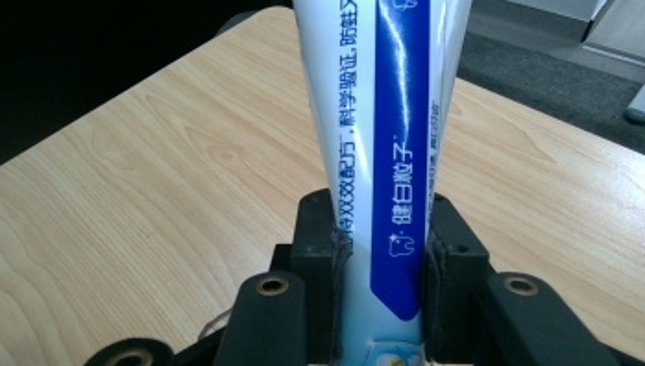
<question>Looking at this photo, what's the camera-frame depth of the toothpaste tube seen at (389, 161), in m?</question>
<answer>Approximately 0.076 m.</answer>
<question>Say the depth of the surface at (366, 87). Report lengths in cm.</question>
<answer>Approximately 7.6 cm.</answer>
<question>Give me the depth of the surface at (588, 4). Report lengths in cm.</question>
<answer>Approximately 128.5 cm.</answer>
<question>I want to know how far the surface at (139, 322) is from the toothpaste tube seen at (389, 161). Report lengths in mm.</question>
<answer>Approximately 247 mm.</answer>
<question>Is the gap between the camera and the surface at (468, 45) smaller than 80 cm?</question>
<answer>No.</answer>
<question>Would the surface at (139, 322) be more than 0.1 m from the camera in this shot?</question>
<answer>Yes.</answer>
